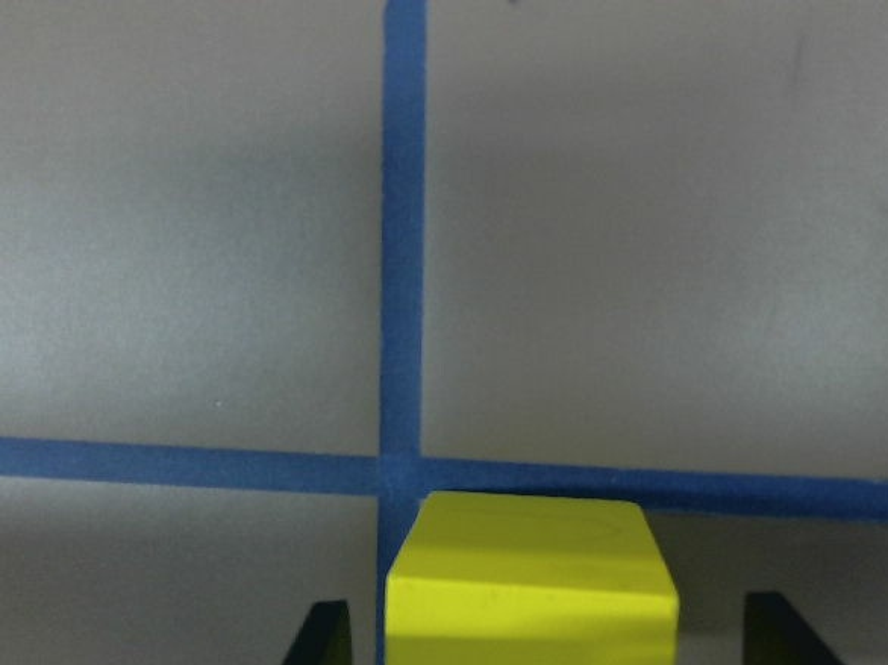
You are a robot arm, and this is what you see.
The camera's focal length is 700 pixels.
From where the fingers are now, what move reaches the block at x=529, y=606? Give all three directions. Answer in m. Digits only. Positive means right and up and forward.

-0.006, 0.022, -0.042

